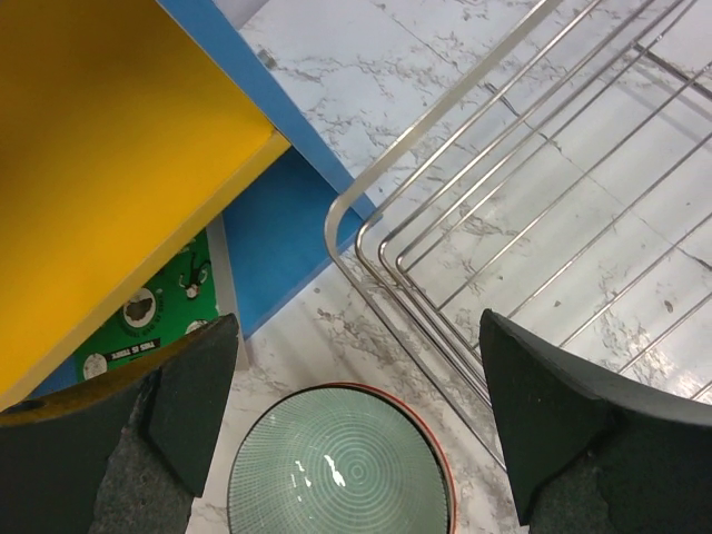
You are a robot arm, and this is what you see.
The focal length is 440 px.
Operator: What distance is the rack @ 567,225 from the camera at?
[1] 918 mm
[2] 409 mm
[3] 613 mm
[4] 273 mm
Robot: 4
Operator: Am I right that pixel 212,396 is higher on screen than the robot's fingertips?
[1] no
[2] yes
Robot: 1
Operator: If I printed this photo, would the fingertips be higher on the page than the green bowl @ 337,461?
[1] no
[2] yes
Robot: 2
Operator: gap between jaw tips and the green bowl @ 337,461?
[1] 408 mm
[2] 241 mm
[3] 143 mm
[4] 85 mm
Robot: 3
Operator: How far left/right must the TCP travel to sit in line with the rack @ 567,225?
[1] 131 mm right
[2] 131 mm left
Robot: 1
